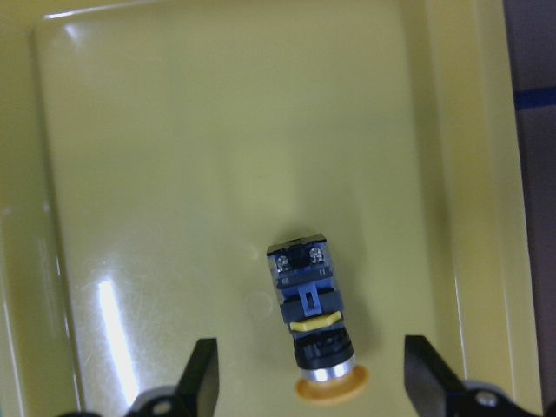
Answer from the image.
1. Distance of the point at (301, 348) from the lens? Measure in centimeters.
Around 19.3 centimeters.
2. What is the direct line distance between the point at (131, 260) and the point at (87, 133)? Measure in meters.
Around 0.074 meters.
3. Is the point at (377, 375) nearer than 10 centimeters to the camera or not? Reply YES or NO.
NO.
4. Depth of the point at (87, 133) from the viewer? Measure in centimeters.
Around 22.3 centimeters.
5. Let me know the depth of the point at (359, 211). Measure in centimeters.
Around 22.0 centimeters.
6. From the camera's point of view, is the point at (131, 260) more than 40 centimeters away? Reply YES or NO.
NO.
